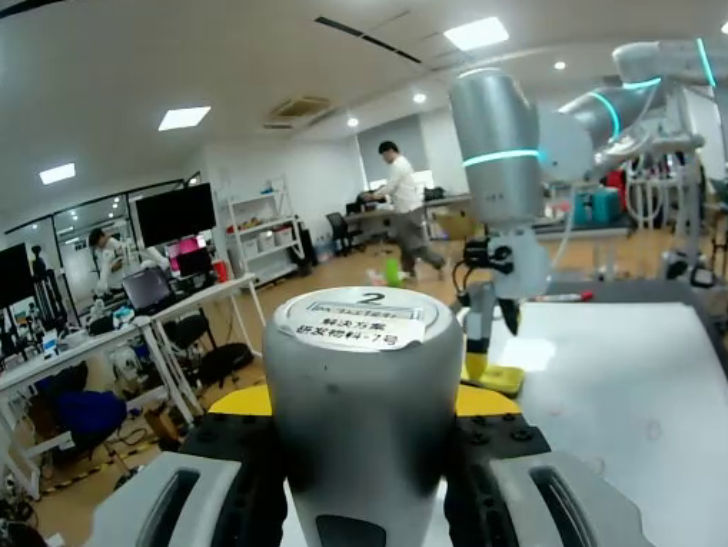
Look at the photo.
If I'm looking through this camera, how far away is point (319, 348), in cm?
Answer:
6.6 centimeters
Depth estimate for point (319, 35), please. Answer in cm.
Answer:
206.8 centimeters
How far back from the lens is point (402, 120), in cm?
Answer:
521.0 centimeters
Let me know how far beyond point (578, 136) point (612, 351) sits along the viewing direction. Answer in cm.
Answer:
9.1 centimeters
